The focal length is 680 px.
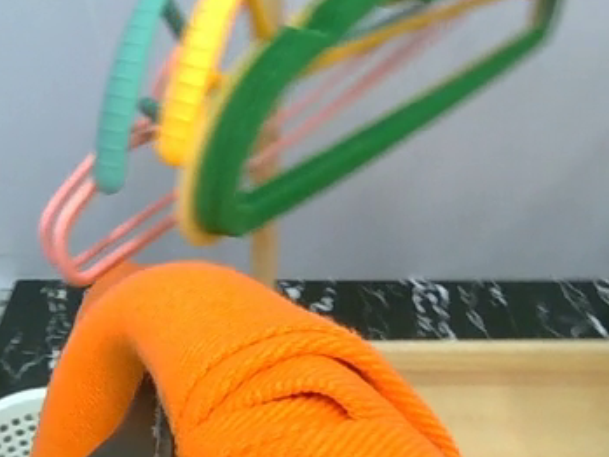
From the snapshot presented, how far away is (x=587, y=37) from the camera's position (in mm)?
703

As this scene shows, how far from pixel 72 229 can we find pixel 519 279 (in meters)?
0.55

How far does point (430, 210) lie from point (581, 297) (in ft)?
0.70

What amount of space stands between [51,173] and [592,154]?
589mm

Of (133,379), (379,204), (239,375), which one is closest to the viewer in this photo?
(239,375)

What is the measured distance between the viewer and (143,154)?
2.431 feet

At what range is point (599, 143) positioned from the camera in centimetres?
77.1

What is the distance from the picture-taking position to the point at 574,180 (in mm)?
796

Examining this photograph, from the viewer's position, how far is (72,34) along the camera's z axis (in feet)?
2.20

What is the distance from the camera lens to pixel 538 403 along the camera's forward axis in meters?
0.69

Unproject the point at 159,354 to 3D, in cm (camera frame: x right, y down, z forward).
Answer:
(-2.3, 2.0, 10.4)

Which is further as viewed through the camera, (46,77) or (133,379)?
(46,77)

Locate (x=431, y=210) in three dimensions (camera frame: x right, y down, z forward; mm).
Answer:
(142, -19, 806)

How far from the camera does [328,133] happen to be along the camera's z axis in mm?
737

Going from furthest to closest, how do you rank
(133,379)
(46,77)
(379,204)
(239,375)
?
(379,204), (46,77), (133,379), (239,375)

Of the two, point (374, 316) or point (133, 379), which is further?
point (374, 316)

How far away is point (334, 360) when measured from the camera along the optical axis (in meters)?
0.11

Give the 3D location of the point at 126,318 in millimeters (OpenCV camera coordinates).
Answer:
(-32, 16, 118)

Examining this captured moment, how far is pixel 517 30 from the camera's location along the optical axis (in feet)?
2.27

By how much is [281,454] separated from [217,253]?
74.1cm

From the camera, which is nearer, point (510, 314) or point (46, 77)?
point (46, 77)

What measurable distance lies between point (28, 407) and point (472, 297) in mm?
524

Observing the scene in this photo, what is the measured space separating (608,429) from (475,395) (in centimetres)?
12.2
